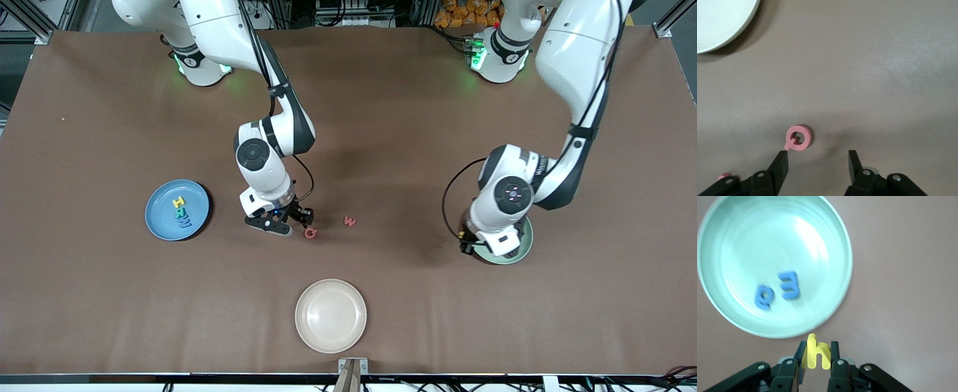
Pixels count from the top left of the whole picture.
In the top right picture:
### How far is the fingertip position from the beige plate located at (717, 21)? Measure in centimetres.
23.3

